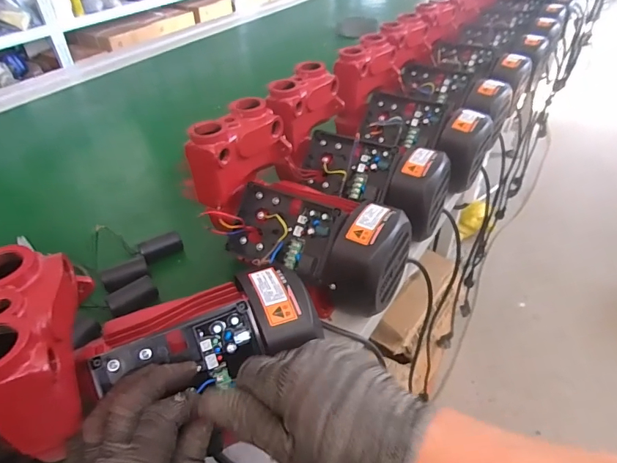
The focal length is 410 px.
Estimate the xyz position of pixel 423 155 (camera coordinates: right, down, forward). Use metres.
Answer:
(0.150, -0.099, 0.542)

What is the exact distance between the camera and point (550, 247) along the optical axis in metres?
1.494

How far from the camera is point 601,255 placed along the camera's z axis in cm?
149.0

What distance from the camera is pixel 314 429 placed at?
236mm

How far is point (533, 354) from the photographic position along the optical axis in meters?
1.263

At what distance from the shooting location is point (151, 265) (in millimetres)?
539

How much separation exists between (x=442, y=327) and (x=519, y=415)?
13.02 inches

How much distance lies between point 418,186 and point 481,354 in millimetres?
936

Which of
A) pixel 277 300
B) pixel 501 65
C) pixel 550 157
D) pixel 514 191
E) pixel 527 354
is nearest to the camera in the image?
pixel 277 300

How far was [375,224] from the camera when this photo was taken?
0.438m

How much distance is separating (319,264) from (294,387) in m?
0.198

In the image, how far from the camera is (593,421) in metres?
1.136

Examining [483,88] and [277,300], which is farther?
[483,88]

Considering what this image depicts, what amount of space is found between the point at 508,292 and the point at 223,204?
4.007 ft

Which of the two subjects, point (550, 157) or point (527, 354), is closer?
point (527, 354)

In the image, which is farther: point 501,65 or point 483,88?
point 501,65

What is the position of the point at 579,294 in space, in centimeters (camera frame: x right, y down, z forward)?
(91.8, 21.2, 140.4)

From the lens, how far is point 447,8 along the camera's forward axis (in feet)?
2.719

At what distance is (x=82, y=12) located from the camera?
2.316m

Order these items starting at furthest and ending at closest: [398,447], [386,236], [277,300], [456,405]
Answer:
[456,405]
[386,236]
[277,300]
[398,447]

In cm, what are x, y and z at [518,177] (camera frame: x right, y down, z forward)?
(80.0, -20.5, 157.9)

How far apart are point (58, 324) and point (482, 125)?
57.4 cm

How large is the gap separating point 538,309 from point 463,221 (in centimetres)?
38.5
